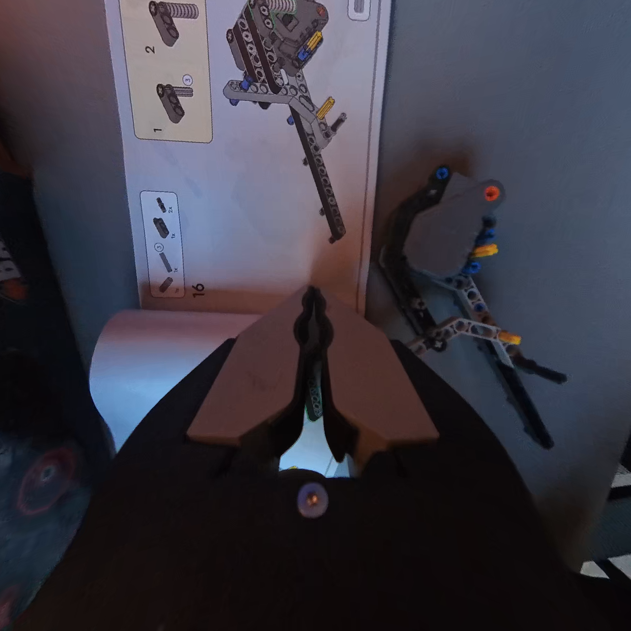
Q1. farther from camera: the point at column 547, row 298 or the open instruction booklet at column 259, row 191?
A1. point at column 547, row 298

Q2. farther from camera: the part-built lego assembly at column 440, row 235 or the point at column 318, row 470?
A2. point at column 318, row 470

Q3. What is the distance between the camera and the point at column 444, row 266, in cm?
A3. 12.5

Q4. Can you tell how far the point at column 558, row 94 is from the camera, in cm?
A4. 14.0

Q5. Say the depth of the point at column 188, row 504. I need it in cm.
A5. 4.9

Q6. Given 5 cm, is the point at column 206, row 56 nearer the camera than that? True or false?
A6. False.

